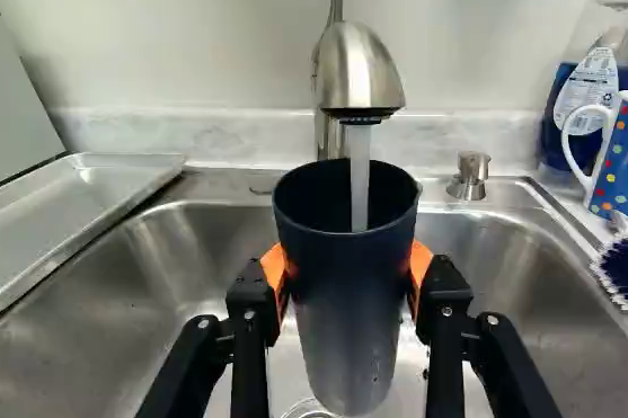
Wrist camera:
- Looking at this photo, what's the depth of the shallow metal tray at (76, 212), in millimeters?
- About 441 mm
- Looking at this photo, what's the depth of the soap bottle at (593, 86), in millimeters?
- About 333 mm
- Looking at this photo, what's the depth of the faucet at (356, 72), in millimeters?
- About 142 mm
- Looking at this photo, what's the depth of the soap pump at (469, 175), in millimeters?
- About 371 mm
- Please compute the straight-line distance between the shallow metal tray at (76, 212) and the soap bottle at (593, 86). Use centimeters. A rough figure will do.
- About 79 cm
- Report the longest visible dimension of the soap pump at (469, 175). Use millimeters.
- About 68 mm
